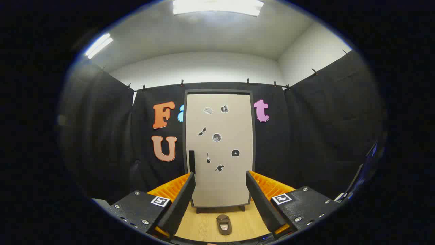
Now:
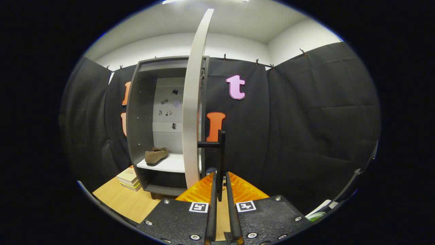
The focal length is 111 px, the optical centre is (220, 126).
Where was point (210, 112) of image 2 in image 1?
hidden
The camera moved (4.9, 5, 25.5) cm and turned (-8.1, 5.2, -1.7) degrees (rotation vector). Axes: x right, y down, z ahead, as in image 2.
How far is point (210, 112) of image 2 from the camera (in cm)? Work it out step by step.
In image 1: hidden, so can't triangulate
Depth ≈ 88.3 cm
